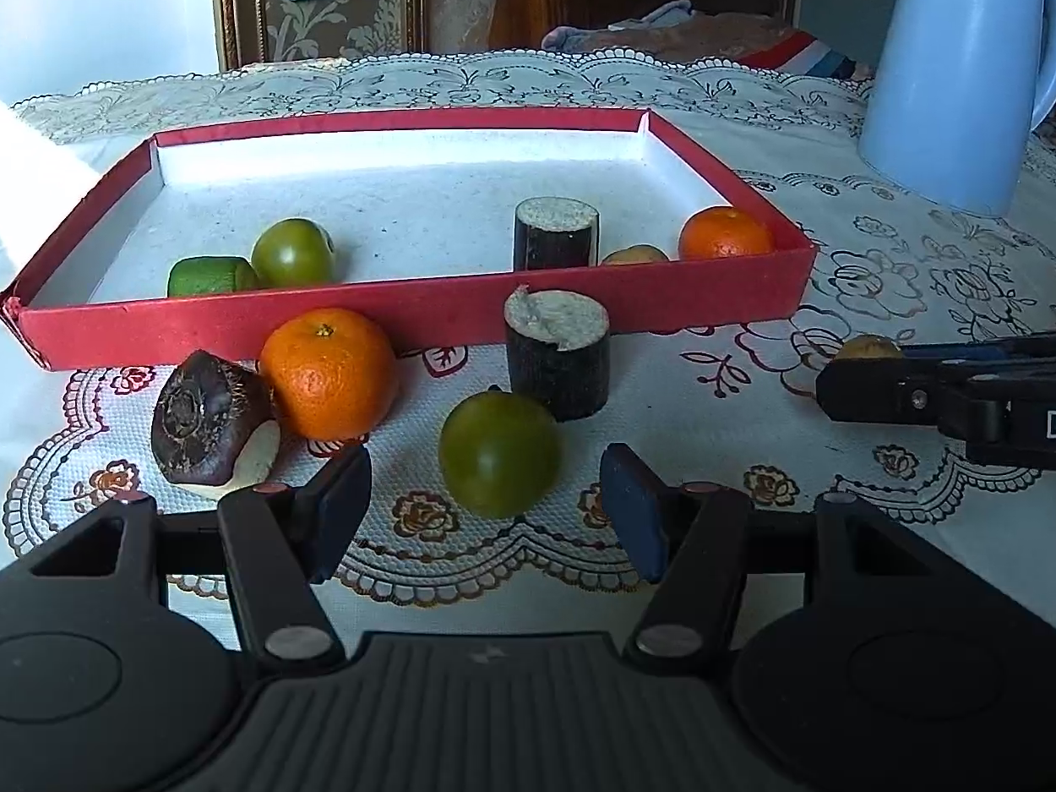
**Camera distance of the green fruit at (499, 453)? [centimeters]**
Around 15.7 cm.

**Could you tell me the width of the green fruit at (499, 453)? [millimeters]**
Around 32 mm.

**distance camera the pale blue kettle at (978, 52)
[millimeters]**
Around 331 mm.

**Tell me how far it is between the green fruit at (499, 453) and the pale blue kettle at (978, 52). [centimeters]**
Around 45.7 cm.

